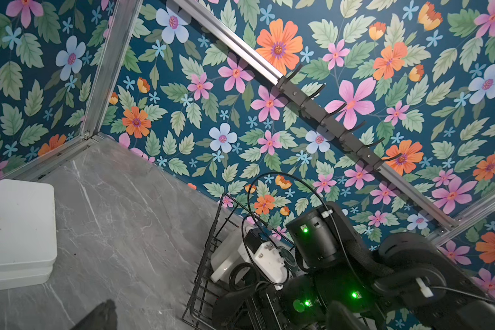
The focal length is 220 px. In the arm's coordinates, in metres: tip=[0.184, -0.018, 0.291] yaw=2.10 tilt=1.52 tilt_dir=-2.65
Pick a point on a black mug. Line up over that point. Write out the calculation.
Black mug: pixel (236, 307)
Spot straight below the gripper: below the picture
Gap right in the picture ≈ 0.143 m
Gap up in the picture ≈ 0.149 m
Picture right, in the arm's axes = (cos(yaw), sin(yaw)) = (cos(2.10), sin(2.10)) = (-0.505, 0.863)
Picture up, in the arm's axes = (-sin(yaw), cos(yaw)) = (-0.863, -0.505)
Move = gap right × picture right + gap up × picture up = 0.143 × (-0.505, 0.863) + 0.149 × (-0.863, -0.505) = (-0.201, 0.048) m
Target = tip + move = (0.184, -0.018) + (-0.201, 0.048) = (-0.017, 0.030) m
Length of the move = √((-0.201)² + 0.048²) = 0.207 m
Lined up to begin with (within 0.02 m)? 0.207 ≥ 0.02, so no
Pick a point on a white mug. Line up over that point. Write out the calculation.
White mug: pixel (226, 260)
Spot straight below the gripper: below the picture
Gap right in the picture ≈ 0.141 m
Gap up in the picture ≈ 0.251 m
Picture right, in the arm's axes = (cos(yaw), sin(yaw)) = (cos(2.10), sin(2.10)) = (-0.505, 0.863)
Picture up, in the arm's axes = (-sin(yaw), cos(yaw)) = (-0.863, -0.505)
Move = gap right × picture right + gap up × picture up = 0.141 × (-0.505, 0.863) + 0.251 × (-0.863, -0.505) = (-0.288, -0.005) m
Target = tip + move = (0.184, -0.018) + (-0.288, -0.005) = (-0.104, -0.023) m
Length of the move = √((-0.288)² + (-0.005)²) = 0.288 m
Lined up to begin with (within 0.02 m)? 0.288 ≥ 0.02, so no
